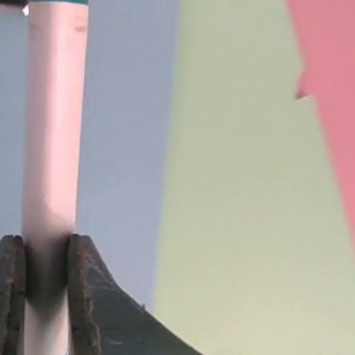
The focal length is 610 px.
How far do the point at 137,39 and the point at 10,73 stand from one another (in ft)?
0.175

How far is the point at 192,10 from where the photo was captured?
0.261m

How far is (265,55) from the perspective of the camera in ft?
0.892

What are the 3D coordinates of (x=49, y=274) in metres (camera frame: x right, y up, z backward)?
(-0.024, -0.018, -0.113)

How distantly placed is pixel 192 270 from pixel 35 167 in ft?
0.407

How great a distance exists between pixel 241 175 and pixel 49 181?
0.136 m

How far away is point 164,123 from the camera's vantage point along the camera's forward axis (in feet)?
0.816

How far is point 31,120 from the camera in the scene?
0.439ft

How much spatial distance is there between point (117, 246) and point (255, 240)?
0.192 ft

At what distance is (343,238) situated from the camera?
275 mm

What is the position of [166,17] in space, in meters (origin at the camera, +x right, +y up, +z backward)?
(-0.006, 0.065, -0.253)

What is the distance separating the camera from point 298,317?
0.262 m

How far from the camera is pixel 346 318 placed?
27.0 cm

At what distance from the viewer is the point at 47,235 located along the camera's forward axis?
0.136m

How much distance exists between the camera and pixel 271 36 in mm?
274

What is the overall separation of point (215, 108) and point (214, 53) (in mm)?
24

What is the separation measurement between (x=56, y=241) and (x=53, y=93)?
3.3cm

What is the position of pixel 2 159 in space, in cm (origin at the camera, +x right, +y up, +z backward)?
(-6.6, 0.7, -22.4)
